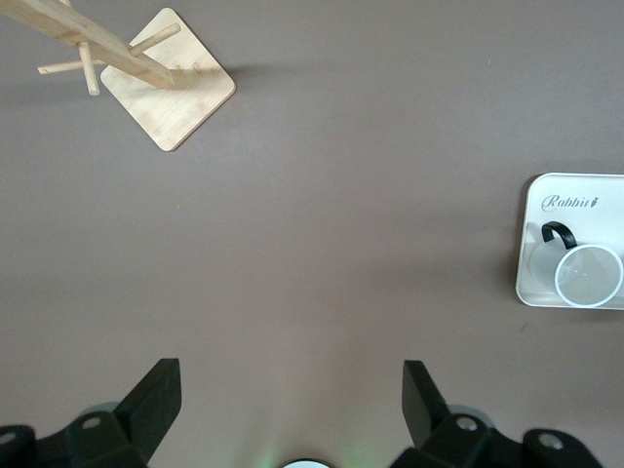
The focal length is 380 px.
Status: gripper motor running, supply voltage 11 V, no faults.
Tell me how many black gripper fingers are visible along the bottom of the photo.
Two
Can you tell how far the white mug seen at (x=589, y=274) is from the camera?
~59.6 centimeters.
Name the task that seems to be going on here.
Probably hanging a mug on a rack
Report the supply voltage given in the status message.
11 V
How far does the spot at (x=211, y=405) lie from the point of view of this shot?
~69.8 centimeters.
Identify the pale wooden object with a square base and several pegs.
It is a wooden peg stand that looks like a mug rack.
